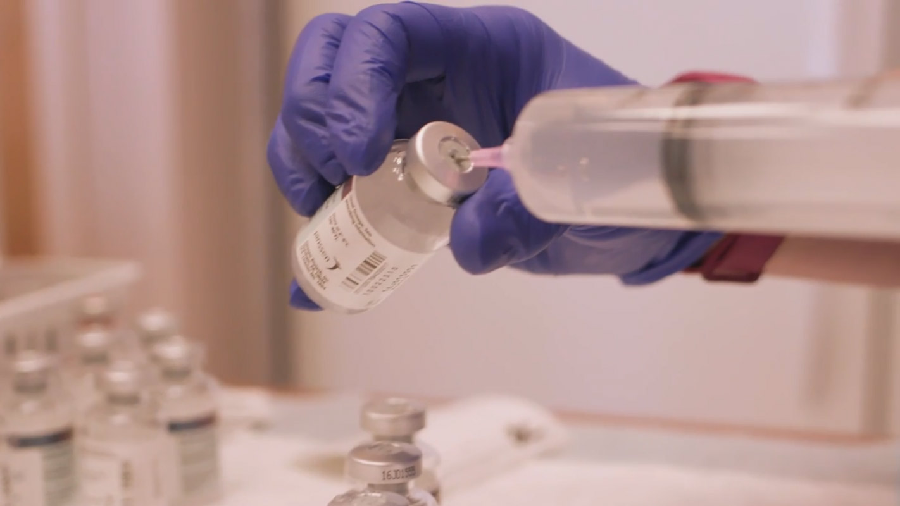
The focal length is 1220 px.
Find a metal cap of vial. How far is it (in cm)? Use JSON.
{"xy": [443, 162], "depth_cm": 29.3}
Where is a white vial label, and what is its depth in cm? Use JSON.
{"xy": [351, 255], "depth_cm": 29.7}
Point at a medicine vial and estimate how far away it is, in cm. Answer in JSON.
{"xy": [385, 220], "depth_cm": 29.5}
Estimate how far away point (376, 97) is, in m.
0.311
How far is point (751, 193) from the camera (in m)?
0.265
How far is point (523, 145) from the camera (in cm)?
29.1
